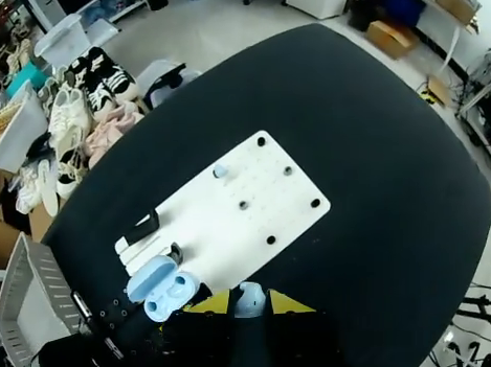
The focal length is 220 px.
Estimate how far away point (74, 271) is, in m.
0.300
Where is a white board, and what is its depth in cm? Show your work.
Location: (221, 235)
Edge pixels: (186, 184), (256, 271)
Span in pixels = sqrt((256 - 186)^2 + (271 - 184)^2) = 112 px
True span ≈ 16.0 cm
Depth = focal length * true span / span in pixels = 220 * 16.0 / 112 = 31.4 cm
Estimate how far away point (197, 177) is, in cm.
31.9
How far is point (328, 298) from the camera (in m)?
0.285
